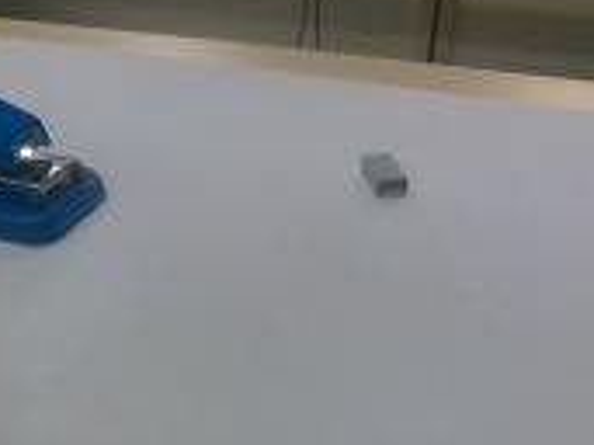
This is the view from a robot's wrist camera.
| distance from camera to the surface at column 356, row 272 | 27 cm |
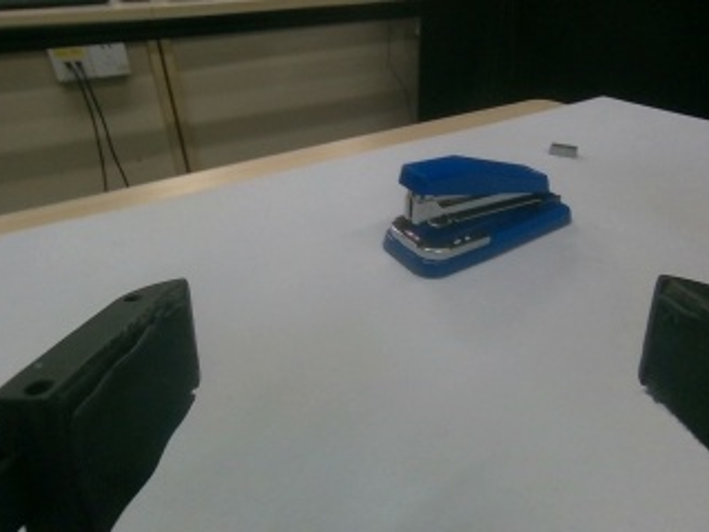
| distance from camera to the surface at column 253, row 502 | 17 cm |
